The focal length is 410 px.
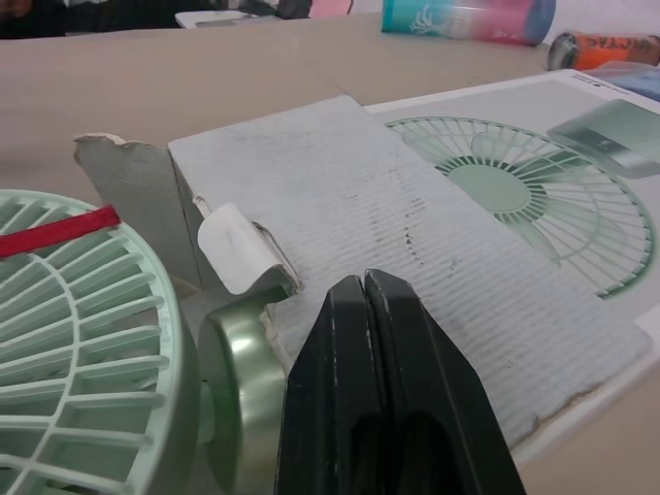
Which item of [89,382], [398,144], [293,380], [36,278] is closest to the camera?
[293,380]

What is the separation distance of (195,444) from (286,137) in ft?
0.383

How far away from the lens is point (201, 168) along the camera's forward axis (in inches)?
5.72

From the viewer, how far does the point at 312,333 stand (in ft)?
0.255

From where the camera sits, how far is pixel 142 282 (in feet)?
0.346

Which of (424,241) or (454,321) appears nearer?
(454,321)

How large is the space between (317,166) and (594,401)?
0.367 ft

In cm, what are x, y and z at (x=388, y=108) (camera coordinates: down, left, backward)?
(-7.0, -2.9, -19.5)

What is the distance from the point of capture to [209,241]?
111 millimetres

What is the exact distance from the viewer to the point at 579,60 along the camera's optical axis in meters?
0.475

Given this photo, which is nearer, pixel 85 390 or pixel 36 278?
pixel 85 390

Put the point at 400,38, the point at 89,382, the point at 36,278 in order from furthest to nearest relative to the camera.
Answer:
the point at 400,38 > the point at 36,278 > the point at 89,382

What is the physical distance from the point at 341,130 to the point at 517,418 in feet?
0.420

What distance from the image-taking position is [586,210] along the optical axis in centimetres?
14.6

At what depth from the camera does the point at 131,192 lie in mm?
170

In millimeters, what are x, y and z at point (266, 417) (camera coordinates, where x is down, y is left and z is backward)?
(43, 16, -105)

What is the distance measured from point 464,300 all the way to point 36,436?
0.102 metres

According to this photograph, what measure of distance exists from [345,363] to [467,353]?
4.6 centimetres

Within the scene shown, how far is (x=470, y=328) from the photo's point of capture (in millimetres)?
103

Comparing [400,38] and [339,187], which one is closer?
[339,187]

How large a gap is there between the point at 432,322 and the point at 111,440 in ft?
0.221

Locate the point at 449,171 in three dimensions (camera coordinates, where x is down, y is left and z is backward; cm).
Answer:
(-3.2, -4.7, -15.9)

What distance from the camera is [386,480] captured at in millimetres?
61
